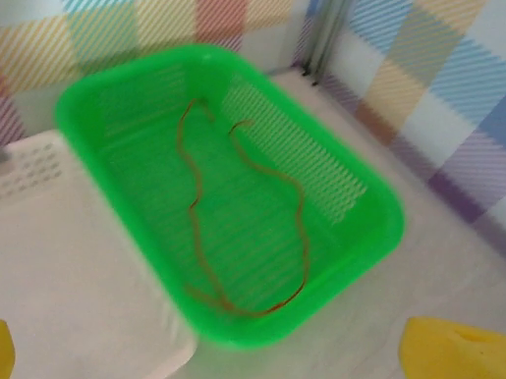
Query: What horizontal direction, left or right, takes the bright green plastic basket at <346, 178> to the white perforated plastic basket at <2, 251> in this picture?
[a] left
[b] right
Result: [a] left
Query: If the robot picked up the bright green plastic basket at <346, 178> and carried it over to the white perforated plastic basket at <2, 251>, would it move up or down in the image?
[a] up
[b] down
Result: [b] down
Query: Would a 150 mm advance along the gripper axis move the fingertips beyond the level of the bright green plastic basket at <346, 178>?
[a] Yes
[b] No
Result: [b] No
